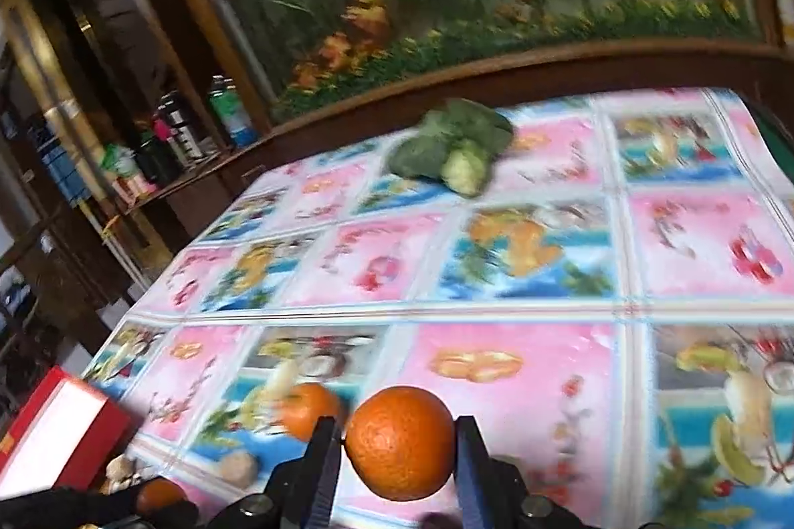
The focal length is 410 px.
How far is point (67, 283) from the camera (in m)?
1.034
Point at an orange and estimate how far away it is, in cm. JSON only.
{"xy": [399, 436], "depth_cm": 11.9}
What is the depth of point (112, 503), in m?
0.173
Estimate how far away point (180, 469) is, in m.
0.257
